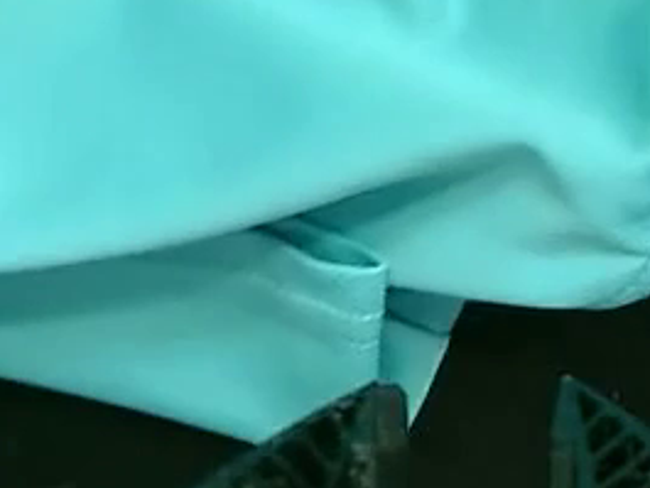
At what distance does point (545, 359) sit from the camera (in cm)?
25.3

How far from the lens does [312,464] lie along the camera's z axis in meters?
0.119

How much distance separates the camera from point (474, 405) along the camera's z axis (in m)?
0.257

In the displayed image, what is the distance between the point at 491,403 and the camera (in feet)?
0.841

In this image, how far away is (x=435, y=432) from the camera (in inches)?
10.19

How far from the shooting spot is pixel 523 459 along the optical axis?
10.19 inches
